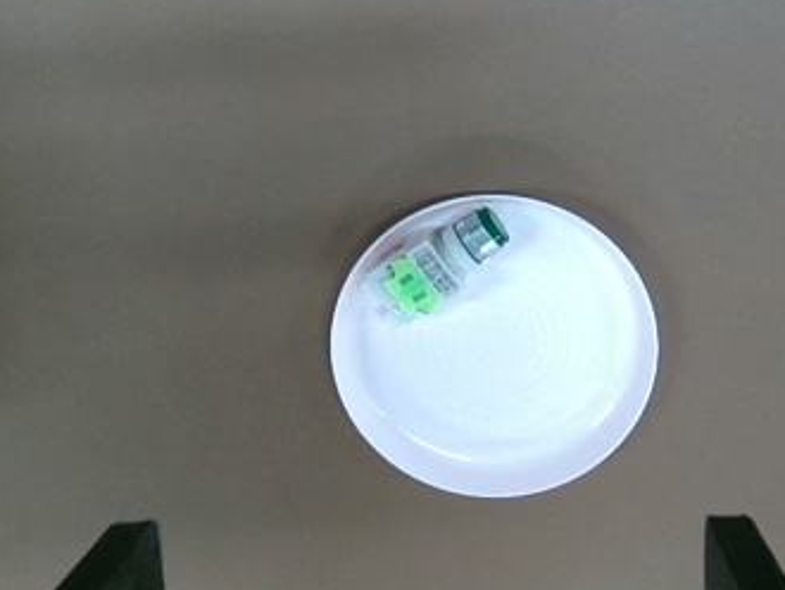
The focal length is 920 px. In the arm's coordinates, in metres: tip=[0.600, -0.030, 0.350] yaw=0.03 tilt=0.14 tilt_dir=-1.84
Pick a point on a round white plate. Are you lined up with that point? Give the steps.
Round white plate: pixel (498, 398)
Where the gripper would land: (494, 152)
Error right in the picture ≈ 0.001 m
Error up in the picture ≈ -0.146 m
Picture right, in the arm's axes = (cos(yaw), sin(yaw)) = (cos(0.03), sin(0.03)) = (1.000, 0.030)
Picture up, in the arm's axes = (-sin(yaw), cos(yaw)) = (-0.030, 1.000)
Move = error right × picture right + error up × picture up = 0.001 × (1.000, 0.030) + (-0.146) × (-0.030, 1.000) = (0.005, -0.146) m
Goal = tip + move = (0.600, -0.030) + (0.005, -0.146) = (0.605, -0.176) m
Distance to move = √(0.005² + (-0.146)²) = 0.146 m
Lined up (within 0.02 m)? 0.146 ≥ 0.02, so no
